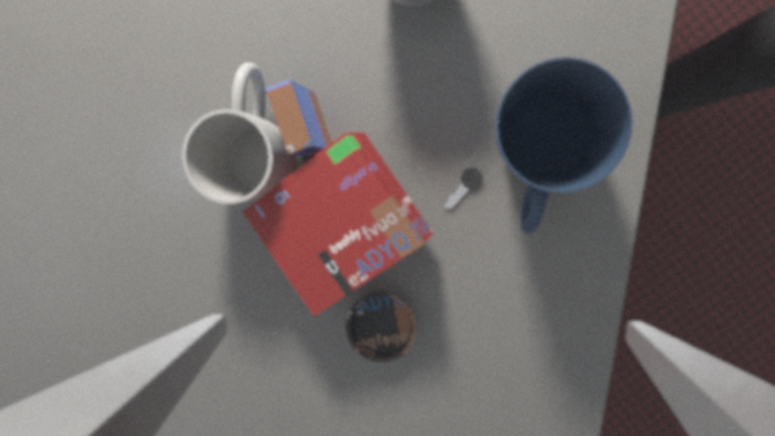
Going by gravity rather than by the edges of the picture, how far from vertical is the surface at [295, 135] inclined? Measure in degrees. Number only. 90
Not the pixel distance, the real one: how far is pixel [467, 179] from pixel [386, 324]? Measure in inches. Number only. 6
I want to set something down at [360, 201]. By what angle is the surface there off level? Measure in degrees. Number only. 8
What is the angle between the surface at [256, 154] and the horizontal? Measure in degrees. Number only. 0
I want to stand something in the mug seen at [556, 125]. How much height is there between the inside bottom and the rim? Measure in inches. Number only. 4
